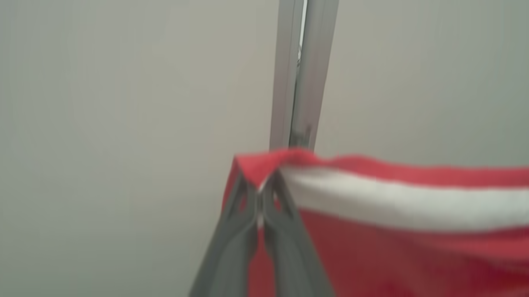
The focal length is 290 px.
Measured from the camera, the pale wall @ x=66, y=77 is 12 inches away.
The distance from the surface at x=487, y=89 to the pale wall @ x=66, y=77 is 24 inches.
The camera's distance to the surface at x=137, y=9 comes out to 12 inches.
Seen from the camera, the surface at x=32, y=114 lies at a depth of 13 inches.
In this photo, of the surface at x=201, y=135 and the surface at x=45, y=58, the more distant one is the surface at x=201, y=135.
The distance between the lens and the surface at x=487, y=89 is 18 inches.
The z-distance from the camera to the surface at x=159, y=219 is 17 inches.
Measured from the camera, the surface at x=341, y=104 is 17 inches away.
